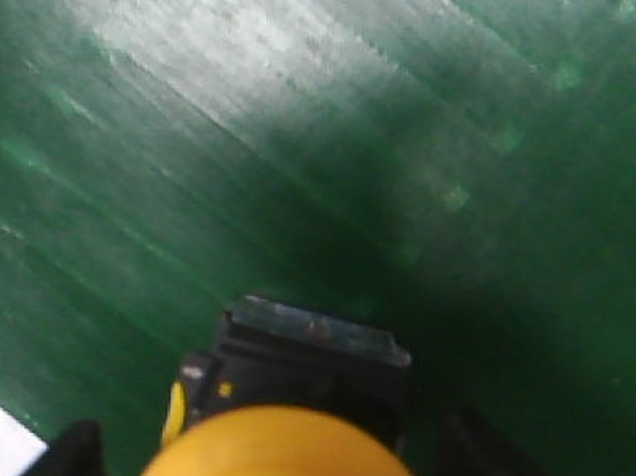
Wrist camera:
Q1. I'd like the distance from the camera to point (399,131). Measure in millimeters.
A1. 154

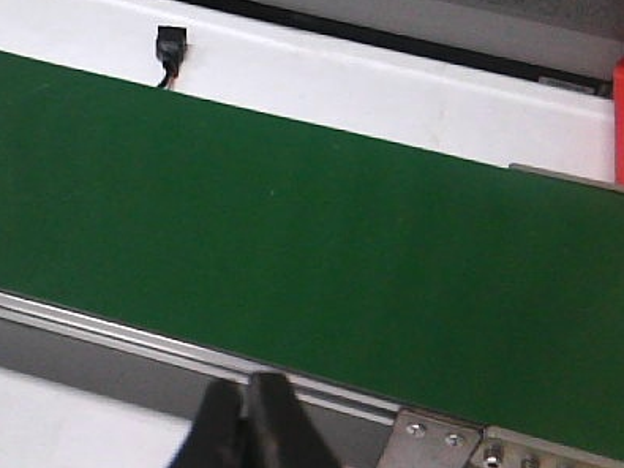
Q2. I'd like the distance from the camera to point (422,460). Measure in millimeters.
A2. 342

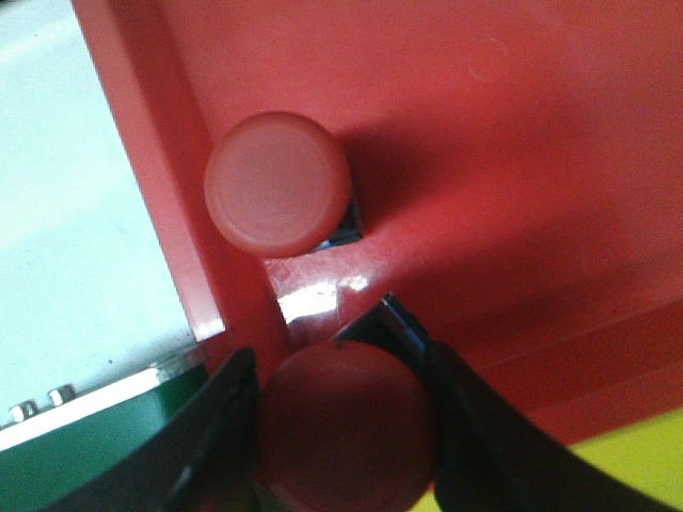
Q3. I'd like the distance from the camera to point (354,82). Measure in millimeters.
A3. 212

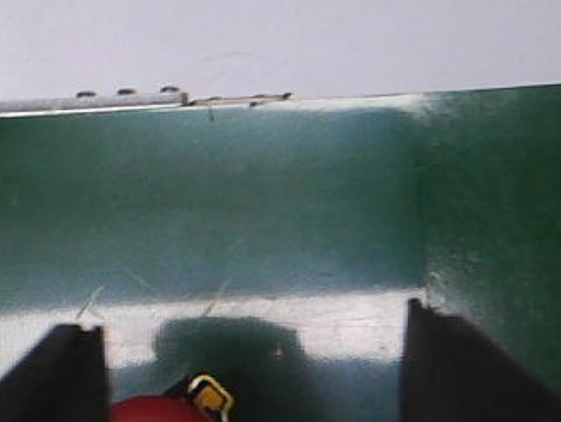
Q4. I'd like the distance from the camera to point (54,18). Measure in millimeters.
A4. 350

